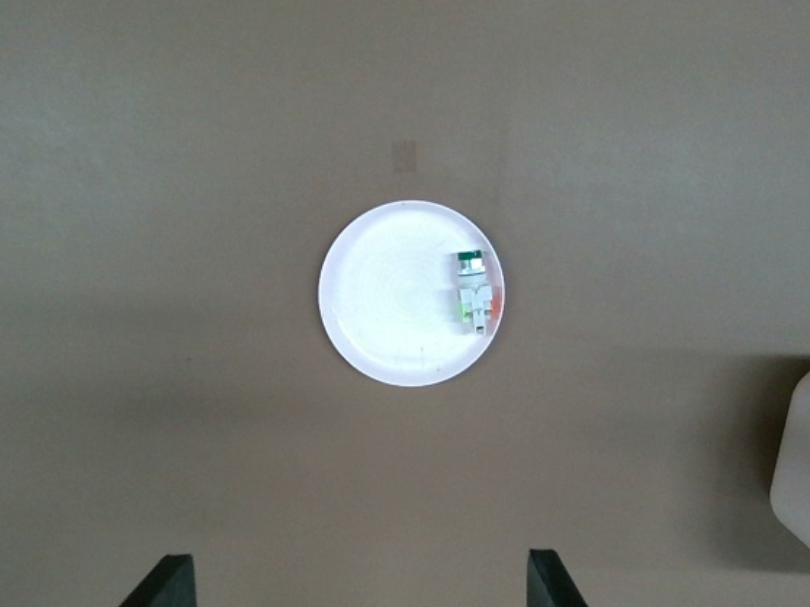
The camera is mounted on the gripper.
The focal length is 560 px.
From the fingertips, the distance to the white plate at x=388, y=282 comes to forty-three centimetres.
